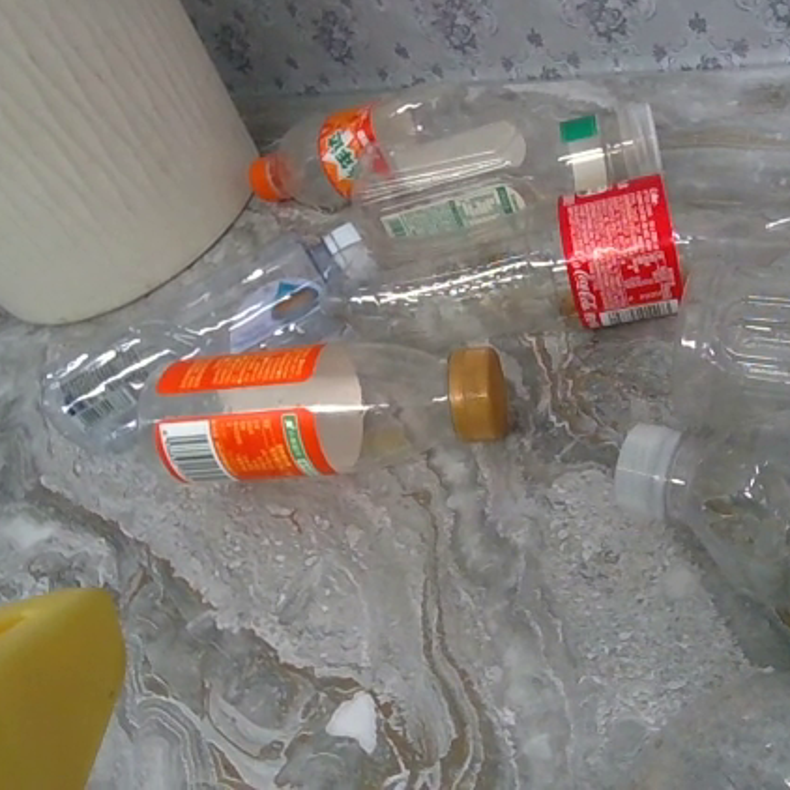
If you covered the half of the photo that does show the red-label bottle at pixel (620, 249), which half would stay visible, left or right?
left
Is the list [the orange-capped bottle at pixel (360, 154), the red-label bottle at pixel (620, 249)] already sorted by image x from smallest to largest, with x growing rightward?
yes
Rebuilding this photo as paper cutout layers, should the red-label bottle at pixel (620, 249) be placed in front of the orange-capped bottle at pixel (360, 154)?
yes
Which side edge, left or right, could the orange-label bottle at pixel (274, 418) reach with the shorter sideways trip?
left
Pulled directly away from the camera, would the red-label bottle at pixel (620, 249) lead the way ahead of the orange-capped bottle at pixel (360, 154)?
no
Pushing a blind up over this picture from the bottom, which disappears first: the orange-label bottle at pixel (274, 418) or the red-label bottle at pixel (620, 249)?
the orange-label bottle
